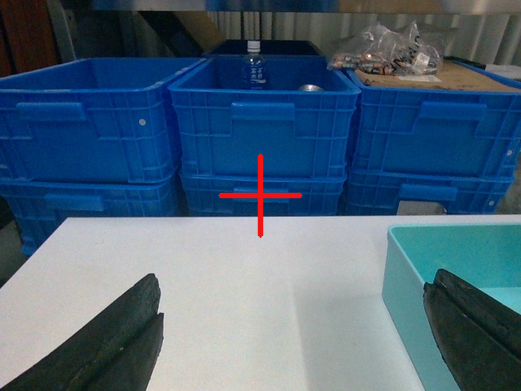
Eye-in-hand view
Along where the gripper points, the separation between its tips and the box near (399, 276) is 0.191 m.
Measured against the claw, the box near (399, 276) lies right.
